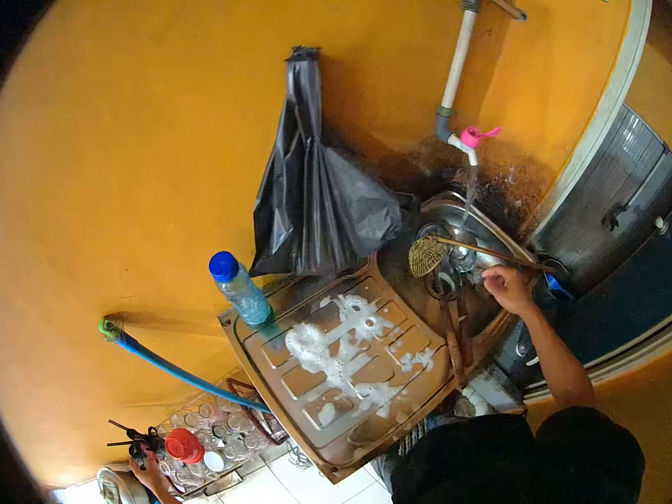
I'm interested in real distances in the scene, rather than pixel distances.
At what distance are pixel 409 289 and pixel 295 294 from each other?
0.302 m

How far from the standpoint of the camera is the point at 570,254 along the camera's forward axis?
114.1cm

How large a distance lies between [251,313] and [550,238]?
194.2 centimetres

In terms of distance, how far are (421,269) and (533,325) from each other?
308 mm

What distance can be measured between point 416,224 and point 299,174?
1.523 ft

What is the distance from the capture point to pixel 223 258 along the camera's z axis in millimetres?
333

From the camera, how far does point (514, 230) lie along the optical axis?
61.8 centimetres

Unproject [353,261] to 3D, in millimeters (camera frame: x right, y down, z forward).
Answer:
(35, 19, 520)

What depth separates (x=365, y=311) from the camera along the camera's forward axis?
1.671ft

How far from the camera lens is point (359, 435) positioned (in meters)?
0.370

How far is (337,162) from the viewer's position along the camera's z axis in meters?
0.325

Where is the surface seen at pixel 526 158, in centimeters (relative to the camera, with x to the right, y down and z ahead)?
(46.8, -24.0, 48.5)

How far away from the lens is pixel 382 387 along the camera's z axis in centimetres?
42.4

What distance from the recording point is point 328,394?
41.9 centimetres

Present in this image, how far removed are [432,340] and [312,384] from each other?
247 mm

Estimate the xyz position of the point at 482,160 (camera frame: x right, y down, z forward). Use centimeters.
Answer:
(40.0, -25.9, 60.4)

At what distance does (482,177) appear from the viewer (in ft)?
2.084

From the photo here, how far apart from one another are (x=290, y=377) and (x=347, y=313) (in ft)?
0.561
